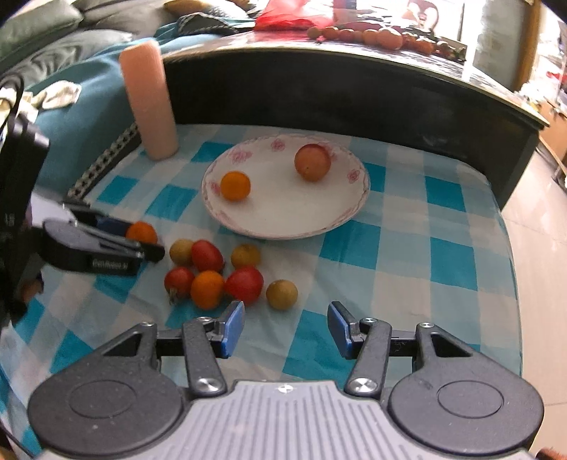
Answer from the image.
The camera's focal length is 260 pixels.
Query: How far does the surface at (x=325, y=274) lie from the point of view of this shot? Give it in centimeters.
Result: 23.6 cm
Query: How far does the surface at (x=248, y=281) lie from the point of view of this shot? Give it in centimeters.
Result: 20.9 cm
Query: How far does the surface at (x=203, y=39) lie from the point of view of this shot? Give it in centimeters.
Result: 49.3 cm
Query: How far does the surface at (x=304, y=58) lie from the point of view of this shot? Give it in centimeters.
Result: 28.3 cm
